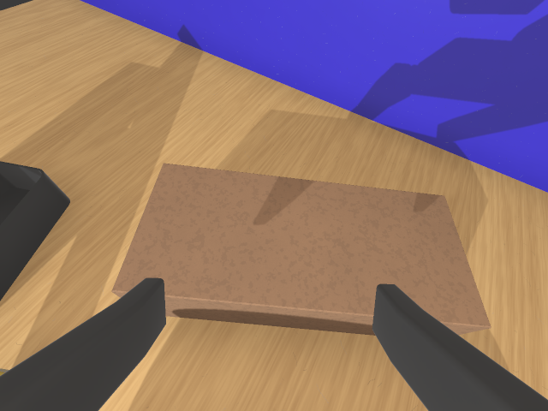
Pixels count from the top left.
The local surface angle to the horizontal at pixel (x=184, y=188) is 0°.
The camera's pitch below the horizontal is 56°.
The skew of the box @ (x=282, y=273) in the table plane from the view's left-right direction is 4°.
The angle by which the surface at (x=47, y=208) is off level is 90°.
